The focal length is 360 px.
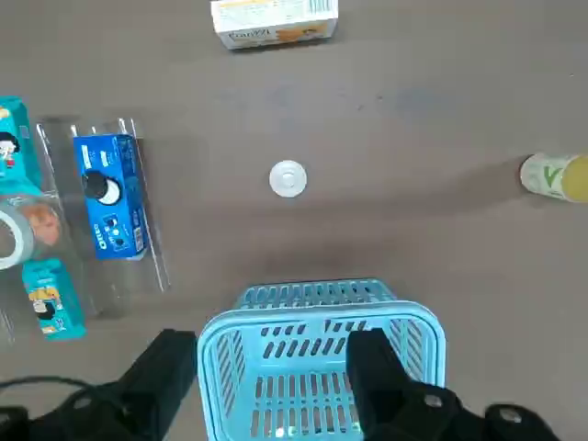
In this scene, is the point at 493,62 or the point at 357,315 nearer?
the point at 357,315

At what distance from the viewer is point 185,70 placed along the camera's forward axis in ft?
1.769

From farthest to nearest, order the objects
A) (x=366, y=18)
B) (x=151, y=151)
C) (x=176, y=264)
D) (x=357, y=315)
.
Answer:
(x=176, y=264)
(x=151, y=151)
(x=366, y=18)
(x=357, y=315)

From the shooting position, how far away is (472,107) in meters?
0.555

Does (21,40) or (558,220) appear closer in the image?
(21,40)

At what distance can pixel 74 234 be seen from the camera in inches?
23.10

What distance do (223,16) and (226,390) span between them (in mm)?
508

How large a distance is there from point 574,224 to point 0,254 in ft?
2.791

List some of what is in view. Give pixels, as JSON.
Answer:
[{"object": "clear stand", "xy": [118, 287]}]

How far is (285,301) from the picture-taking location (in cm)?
52.3

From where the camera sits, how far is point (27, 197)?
46.4 centimetres

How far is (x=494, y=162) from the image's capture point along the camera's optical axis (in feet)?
1.886

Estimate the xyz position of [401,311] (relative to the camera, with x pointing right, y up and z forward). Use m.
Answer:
(0.129, -0.108, 0.439)

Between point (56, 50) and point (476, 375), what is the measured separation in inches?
35.45

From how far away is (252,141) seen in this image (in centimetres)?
56.4

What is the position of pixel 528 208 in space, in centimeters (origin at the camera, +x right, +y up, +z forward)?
(39.0, 2.7, 59.3)

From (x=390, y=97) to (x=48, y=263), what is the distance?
21.62 inches

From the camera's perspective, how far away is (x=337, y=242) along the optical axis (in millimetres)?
604
